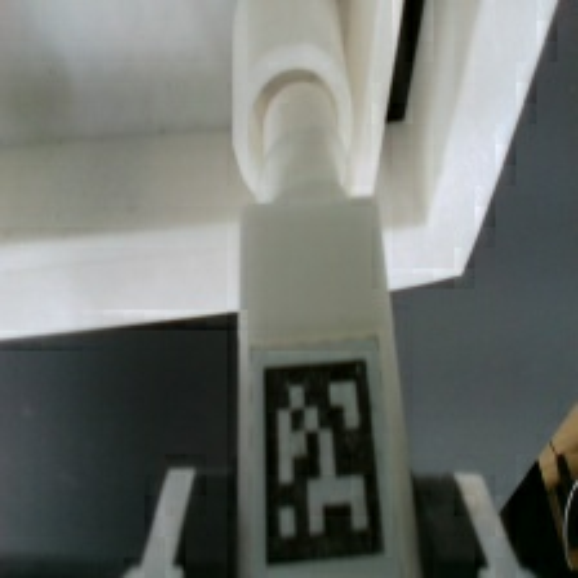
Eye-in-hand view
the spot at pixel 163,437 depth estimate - 0.242 m.
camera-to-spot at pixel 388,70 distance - 0.109 m.
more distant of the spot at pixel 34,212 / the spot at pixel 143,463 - The spot at pixel 143,463.
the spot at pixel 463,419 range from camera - 0.275 m.
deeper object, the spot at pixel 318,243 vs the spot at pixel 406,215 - The spot at pixel 406,215.
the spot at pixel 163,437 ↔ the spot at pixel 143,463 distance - 0.024 m.
